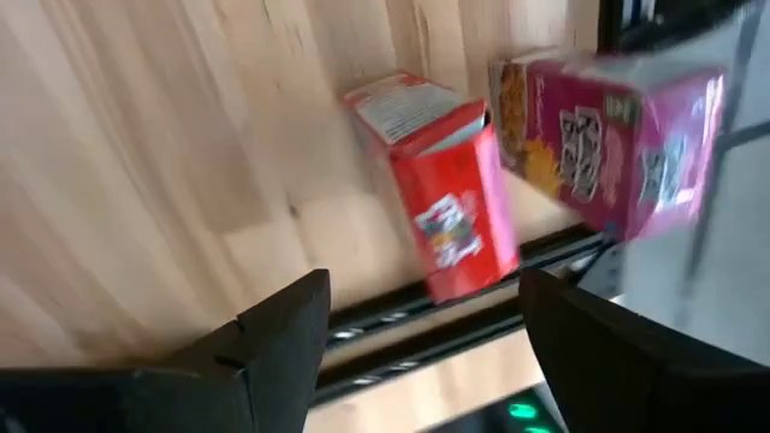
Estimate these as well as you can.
**Looking at the image, how far left or right of the fingertips is the magenta-pink cereal box at (608, 120)?**
Right: 8.1 cm.

**Tell me how far the end effector's fingertips are from the red cereal box at (426, 131).**
5.0 cm.

**how far in front of the tool tip is the magenta-pink cereal box at (608, 120), along the approach**
7.4 cm.

